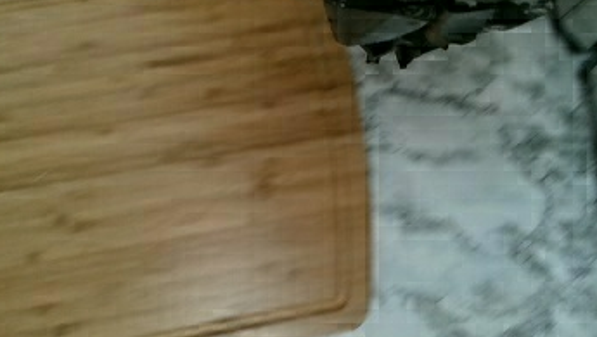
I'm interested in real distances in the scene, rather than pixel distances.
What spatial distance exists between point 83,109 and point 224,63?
4.22 inches

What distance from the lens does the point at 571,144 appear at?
16.42 inches

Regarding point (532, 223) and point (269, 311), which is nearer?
point (269, 311)

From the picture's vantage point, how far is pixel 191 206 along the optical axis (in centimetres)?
38.0

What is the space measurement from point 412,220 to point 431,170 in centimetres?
4.2

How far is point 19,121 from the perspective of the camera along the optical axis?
0.386m

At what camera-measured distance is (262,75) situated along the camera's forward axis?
0.398m

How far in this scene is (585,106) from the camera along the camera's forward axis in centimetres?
42.3

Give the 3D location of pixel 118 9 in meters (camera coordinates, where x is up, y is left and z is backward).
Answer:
(0.121, 0.137, -0.403)

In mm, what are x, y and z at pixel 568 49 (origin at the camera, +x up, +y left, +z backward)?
(97, -218, -431)

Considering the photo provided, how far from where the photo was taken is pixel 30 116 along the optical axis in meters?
0.387

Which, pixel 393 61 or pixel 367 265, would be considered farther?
pixel 393 61

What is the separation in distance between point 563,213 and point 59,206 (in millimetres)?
370

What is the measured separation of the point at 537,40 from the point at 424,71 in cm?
9.7

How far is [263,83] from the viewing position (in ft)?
1.302

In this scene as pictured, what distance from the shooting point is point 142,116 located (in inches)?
15.33

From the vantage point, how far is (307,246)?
1.245ft

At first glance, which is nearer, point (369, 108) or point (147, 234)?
point (147, 234)

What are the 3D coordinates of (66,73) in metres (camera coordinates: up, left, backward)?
(0.070, 0.171, -0.393)

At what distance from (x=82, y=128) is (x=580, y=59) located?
39.1cm

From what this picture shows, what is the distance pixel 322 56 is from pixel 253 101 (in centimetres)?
6.3
